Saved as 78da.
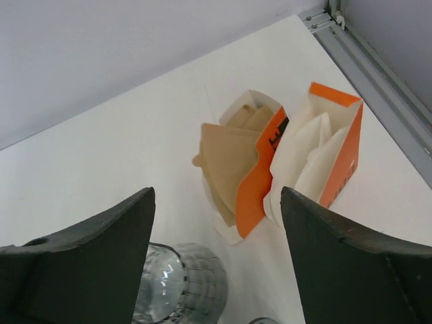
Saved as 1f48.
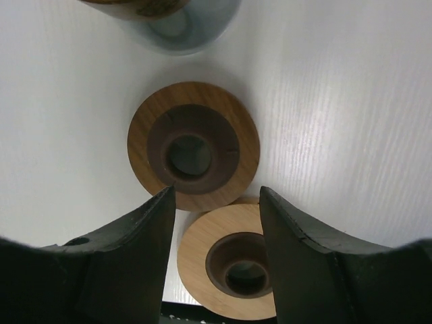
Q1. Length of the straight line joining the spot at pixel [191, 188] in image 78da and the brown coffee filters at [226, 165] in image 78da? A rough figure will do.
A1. The estimated distance from the brown coffee filters at [226, 165] in image 78da to the spot at pixel [191, 188] in image 78da is 14cm.

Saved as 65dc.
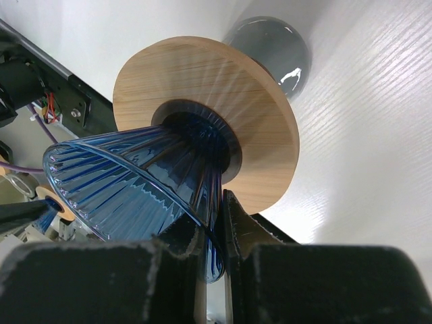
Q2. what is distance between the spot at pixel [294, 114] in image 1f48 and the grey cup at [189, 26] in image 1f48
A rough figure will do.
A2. Straight-line distance, the spot at pixel [294, 114] in image 1f48 to the grey cup at [189, 26] in image 1f48: 10cm.

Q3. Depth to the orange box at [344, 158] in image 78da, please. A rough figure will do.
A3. The distance between the lens and the orange box at [344, 158] in image 78da is 26cm.

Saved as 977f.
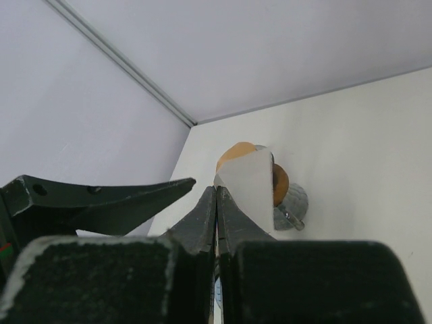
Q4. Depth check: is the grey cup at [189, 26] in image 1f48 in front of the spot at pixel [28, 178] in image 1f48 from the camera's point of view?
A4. yes

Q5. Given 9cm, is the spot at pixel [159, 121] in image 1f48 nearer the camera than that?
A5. no

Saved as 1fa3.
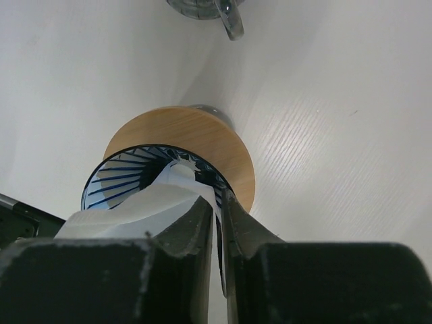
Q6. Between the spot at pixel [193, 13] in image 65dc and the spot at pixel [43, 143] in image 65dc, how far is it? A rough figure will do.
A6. The distance of the spot at pixel [43, 143] in image 65dc from the spot at pixel [193, 13] in image 65dc is about 47cm.

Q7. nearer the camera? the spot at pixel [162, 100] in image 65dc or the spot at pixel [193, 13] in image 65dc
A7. The nearer to the camera, of the spot at pixel [162, 100] in image 65dc and the spot at pixel [193, 13] in image 65dc, is the spot at pixel [162, 100] in image 65dc.

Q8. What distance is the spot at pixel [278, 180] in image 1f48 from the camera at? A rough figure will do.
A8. The depth of the spot at pixel [278, 180] in image 1f48 is 21cm.

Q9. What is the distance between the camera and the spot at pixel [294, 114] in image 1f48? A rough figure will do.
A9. From the lens, the spot at pixel [294, 114] in image 1f48 is about 19cm away.

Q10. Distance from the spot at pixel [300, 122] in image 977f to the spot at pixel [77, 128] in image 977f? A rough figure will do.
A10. The distance separating the spot at pixel [77, 128] in image 977f and the spot at pixel [300, 122] in image 977f is roughly 61cm.

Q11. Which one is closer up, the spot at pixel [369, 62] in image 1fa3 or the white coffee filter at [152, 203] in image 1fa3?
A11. The nearer to the camera, of the spot at pixel [369, 62] in image 1fa3 and the white coffee filter at [152, 203] in image 1fa3, is the white coffee filter at [152, 203] in image 1fa3.

